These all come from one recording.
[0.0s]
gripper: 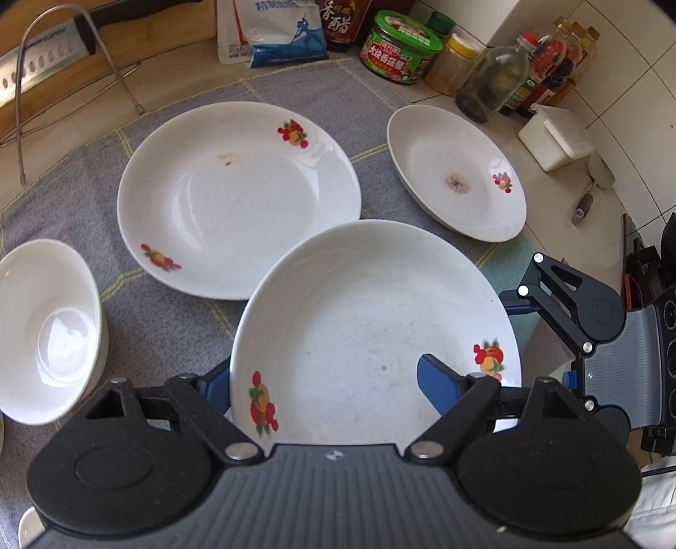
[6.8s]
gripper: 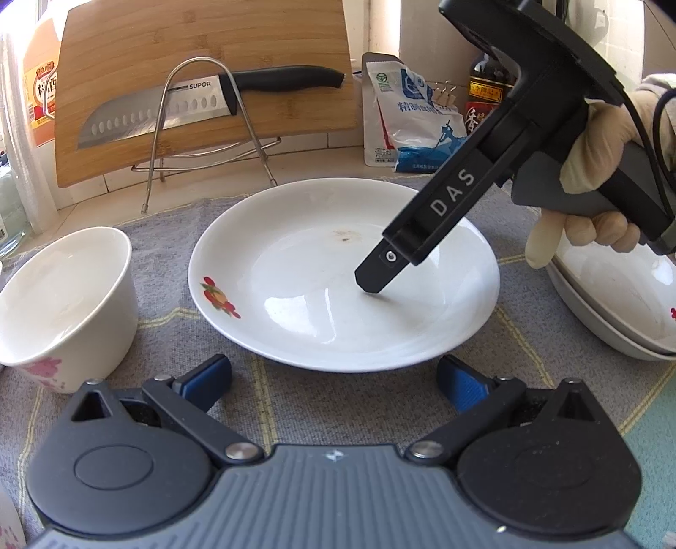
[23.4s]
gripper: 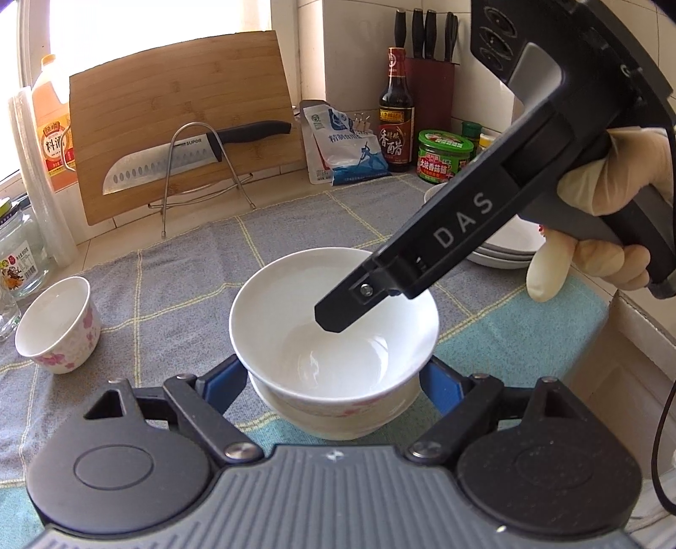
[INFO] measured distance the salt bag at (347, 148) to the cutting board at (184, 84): 0.298 m
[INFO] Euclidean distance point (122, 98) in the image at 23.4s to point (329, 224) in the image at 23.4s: 0.370 m
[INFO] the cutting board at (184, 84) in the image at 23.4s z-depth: 0.372 m
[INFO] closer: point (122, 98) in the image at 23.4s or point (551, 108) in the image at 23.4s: point (551, 108) in the image at 23.4s
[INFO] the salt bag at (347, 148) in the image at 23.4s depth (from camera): 0.528 m
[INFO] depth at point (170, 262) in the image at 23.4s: 0.367 m
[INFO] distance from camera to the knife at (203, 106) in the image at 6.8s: 0.266 m
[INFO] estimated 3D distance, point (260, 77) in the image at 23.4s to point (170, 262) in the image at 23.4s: 0.323 m
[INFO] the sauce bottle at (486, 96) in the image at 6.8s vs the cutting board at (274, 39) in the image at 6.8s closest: the cutting board
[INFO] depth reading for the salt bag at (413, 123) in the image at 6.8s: 0.345 m
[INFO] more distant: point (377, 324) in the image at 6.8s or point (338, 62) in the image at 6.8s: point (338, 62) in the image at 6.8s
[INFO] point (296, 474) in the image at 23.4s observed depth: 0.054 m
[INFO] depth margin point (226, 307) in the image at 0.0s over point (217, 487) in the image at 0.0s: 0.163 m
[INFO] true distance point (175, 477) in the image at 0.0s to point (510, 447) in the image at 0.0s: 0.070 m
